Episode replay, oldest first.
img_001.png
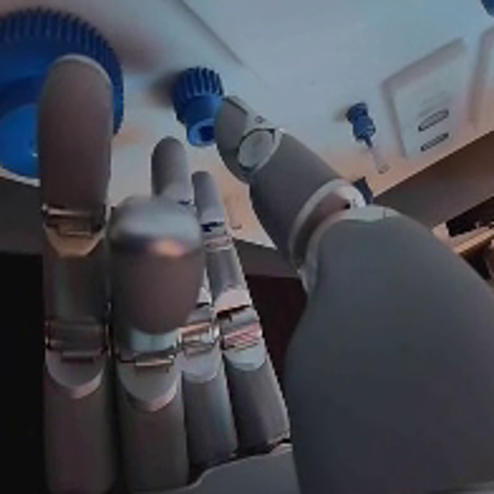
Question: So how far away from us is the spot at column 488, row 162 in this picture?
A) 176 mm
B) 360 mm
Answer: B

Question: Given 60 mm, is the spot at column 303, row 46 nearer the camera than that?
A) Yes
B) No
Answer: B

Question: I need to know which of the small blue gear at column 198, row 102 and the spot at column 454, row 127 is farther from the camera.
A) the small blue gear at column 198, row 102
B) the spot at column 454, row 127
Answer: B

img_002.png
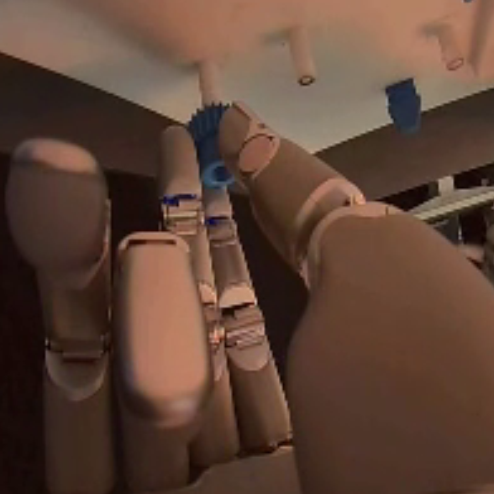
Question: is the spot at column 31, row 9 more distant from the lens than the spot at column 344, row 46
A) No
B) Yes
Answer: A

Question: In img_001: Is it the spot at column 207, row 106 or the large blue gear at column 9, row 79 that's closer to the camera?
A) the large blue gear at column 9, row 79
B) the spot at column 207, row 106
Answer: A

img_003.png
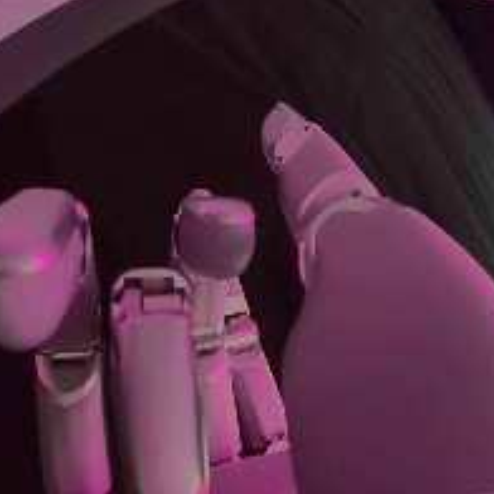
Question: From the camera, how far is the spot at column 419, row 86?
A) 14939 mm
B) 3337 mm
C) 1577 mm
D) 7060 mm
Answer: C

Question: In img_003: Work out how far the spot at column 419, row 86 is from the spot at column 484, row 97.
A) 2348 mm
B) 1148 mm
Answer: B

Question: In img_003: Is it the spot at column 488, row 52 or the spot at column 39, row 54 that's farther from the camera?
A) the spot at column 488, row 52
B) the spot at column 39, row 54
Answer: A

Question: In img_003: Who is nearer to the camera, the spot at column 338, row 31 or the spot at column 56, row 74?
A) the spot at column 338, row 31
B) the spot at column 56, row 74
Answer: B

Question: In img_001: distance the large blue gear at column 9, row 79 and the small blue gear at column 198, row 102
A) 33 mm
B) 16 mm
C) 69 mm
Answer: C

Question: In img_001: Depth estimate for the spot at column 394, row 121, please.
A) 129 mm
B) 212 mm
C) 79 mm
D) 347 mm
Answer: B

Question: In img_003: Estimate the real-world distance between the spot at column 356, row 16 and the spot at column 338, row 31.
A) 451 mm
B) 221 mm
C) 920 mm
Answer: B

